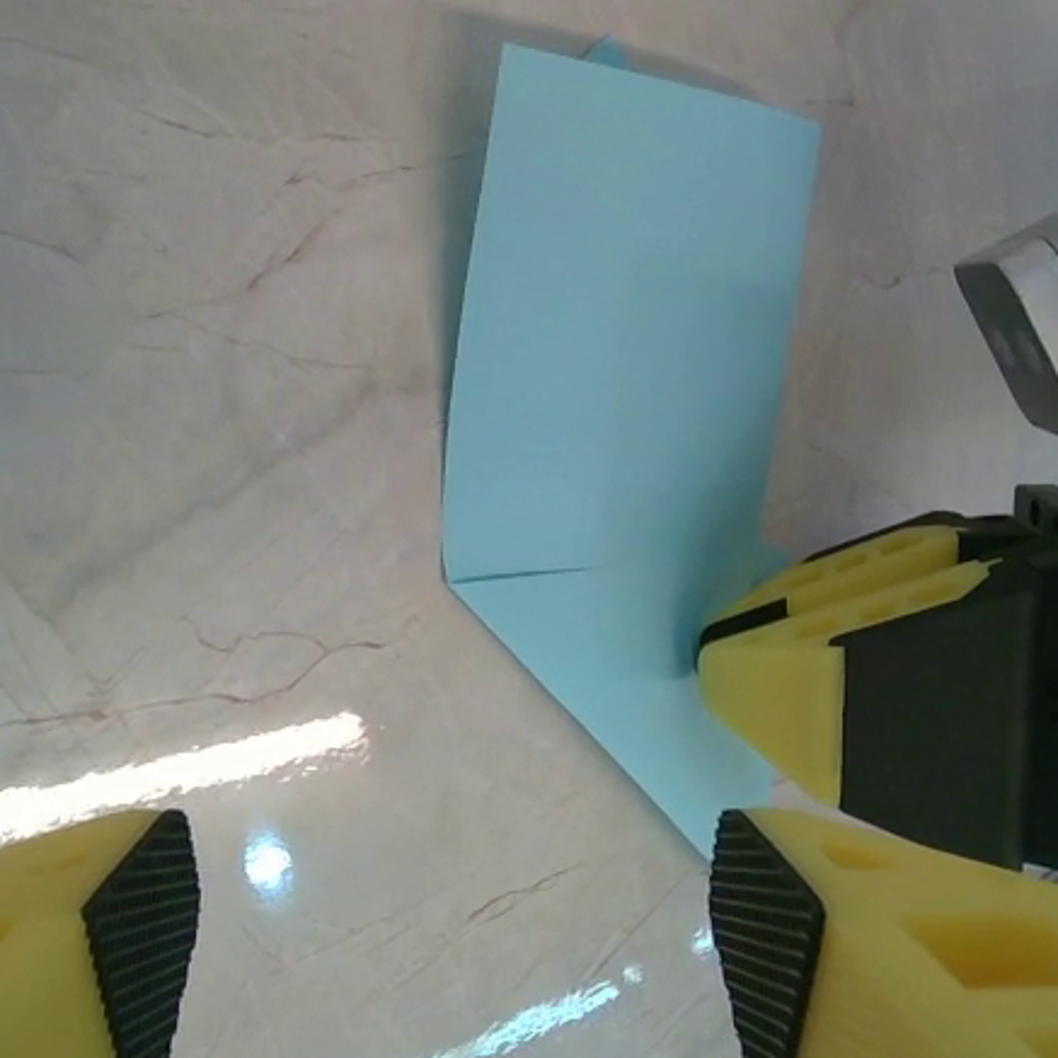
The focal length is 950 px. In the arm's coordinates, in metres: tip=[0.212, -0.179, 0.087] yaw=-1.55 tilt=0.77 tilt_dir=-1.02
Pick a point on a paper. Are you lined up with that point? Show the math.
Paper: pixel (642, 202)
Going straight down, the gripper lands at: (153, 692)
Gap right in the picture ~ 0.110 m
Gap up in the picture ~ 0.088 m
Picture right, in the arm's axes = (cos(yaw), sin(yaw)) = (cos(-1.55), sin(-1.55)) = (0.021, -1.000)
Picture up, in the arm's axes = (-sin(yaw), cos(yaw)) = (1.000, 0.021)
Move = gap right * picture right + gap up * picture up = 0.110 * (0.021, -1.000) + 0.088 * (1.000, 0.021) = (0.090, -0.108) m
New position = tip + move = (0.212, -0.179) + (0.090, -0.108) = (0.302, -0.287) m
Length of the move = sqrt(0.090**2 + (-0.108)**2) = 0.141 m
Lined up (within 0.02 m)? 0.141 >= 0.02, so no
